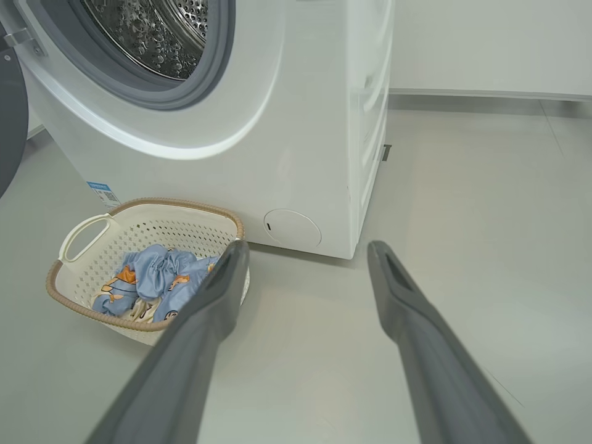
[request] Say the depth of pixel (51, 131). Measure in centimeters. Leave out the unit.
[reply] 57.3
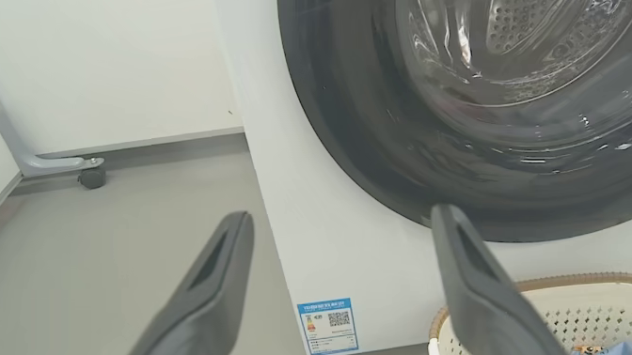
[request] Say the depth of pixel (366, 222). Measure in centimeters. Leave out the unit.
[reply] 50.6
